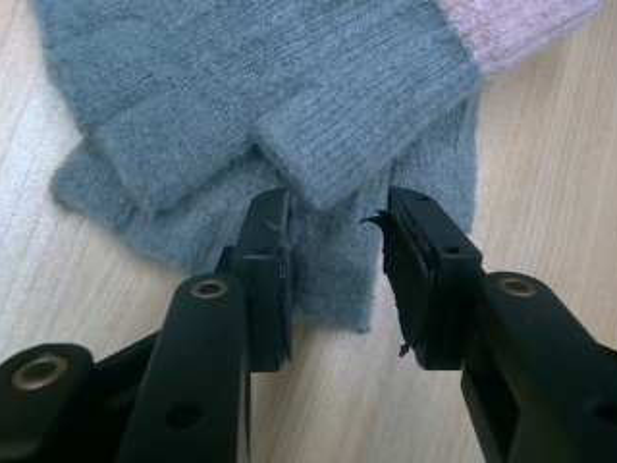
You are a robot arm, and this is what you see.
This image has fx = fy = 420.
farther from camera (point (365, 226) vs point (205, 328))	point (365, 226)
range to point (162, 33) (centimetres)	11.8
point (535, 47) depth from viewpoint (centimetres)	12.1
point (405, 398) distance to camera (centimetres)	12.8
